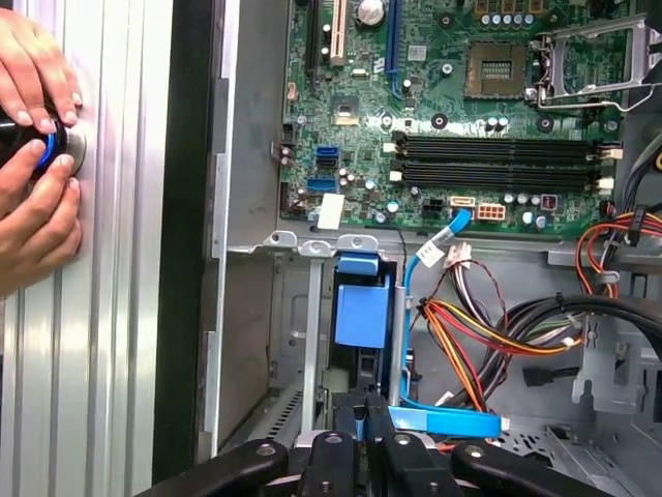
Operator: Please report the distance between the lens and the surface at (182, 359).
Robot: I'd estimate 17.1cm.
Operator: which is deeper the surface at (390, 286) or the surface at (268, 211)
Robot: The surface at (268, 211) is further away.
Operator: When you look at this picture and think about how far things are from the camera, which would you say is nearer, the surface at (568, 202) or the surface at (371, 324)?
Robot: The nearer one is the surface at (371, 324).
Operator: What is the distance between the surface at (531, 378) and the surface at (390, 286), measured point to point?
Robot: About 19.7cm apart.
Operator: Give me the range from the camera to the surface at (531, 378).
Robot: Estimated at 31.0cm.
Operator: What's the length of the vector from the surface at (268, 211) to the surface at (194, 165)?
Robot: About 14.0cm.
